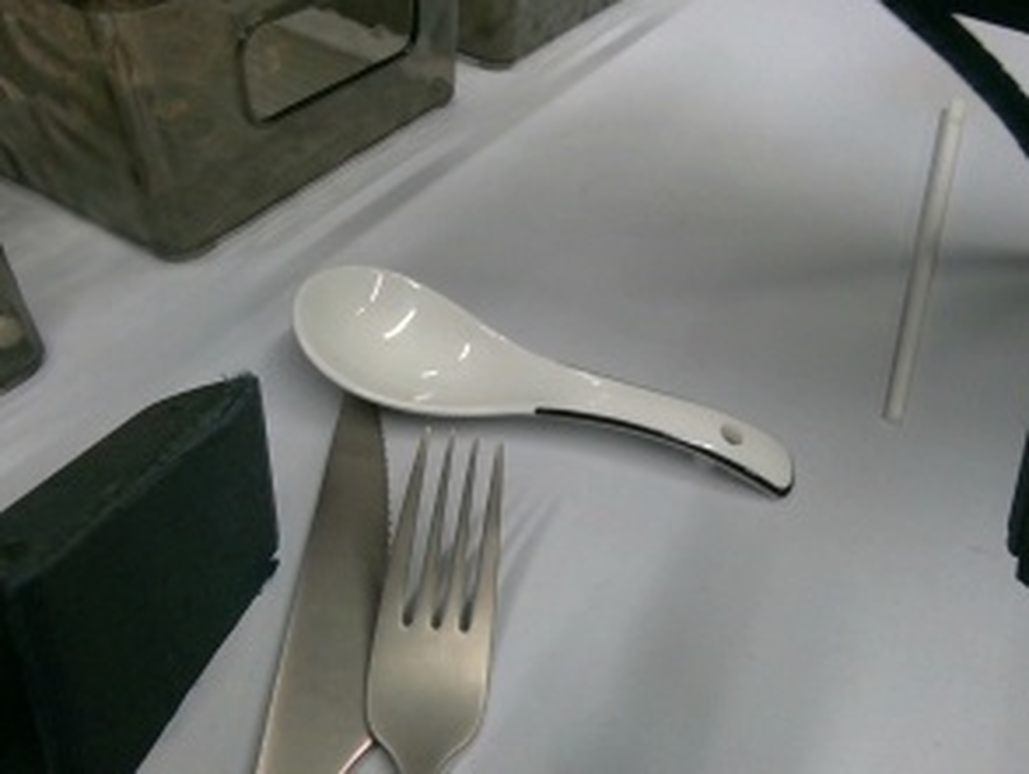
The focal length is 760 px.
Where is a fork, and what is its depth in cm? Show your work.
Location: (432, 642)
Edge pixels: (382, 598), (493, 612)
Apparent span = √((493 − 382)² + (612 − 598)²) = 112 px
Physical span ≈ 2.4 cm
Depth = focal length × physical span ÷ apparent span = 760 × 2.4 ÷ 112 = 16.3 cm
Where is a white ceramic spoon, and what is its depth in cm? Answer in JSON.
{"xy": [397, 344], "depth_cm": 20.5}
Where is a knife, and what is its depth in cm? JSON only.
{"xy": [320, 737], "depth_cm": 14.0}
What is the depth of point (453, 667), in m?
0.153
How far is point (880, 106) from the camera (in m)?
0.382
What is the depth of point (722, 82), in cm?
37.6
